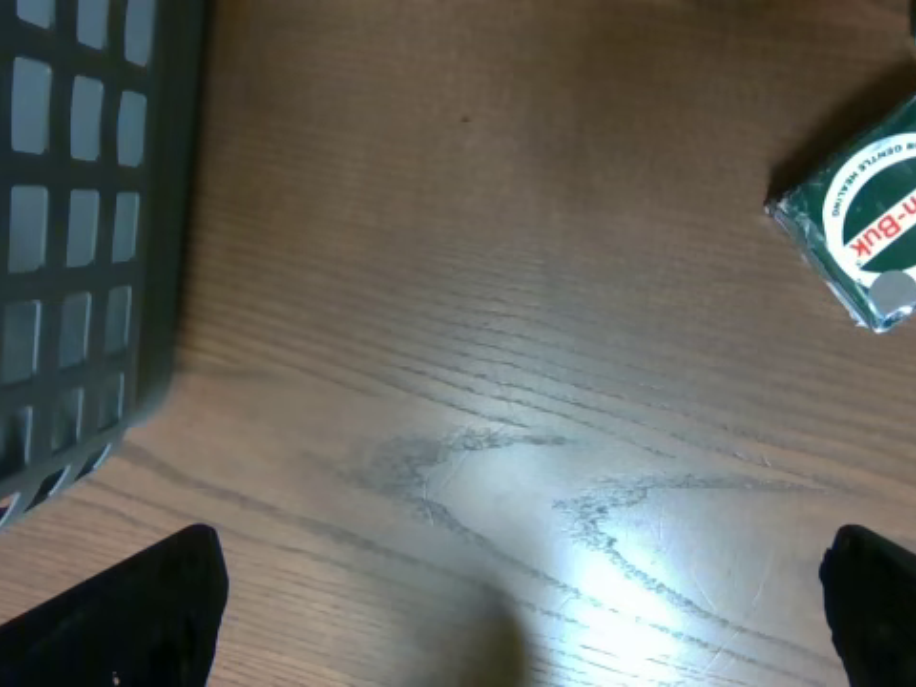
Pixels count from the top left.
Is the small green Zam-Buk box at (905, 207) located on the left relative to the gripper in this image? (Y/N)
N.
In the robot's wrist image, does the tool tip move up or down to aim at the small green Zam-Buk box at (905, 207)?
Up.
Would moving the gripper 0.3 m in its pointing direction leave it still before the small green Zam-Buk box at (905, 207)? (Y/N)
N.
